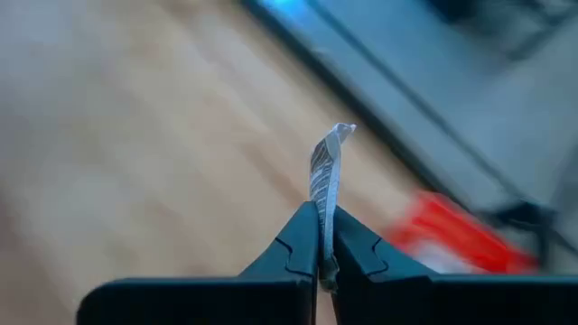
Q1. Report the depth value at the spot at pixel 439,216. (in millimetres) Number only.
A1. 274

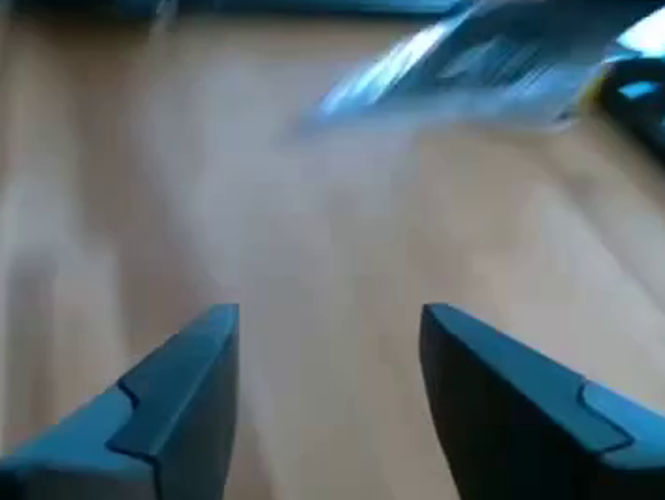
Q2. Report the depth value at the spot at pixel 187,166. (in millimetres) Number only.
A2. 316

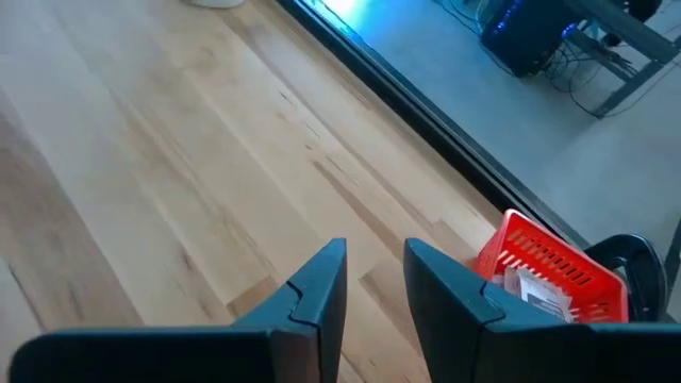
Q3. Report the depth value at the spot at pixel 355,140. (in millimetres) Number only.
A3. 364

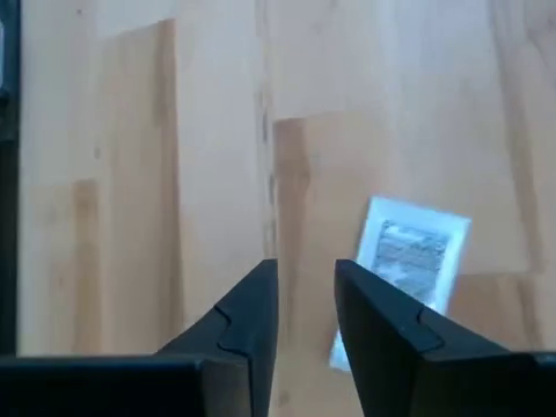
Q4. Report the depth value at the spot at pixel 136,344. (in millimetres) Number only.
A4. 169

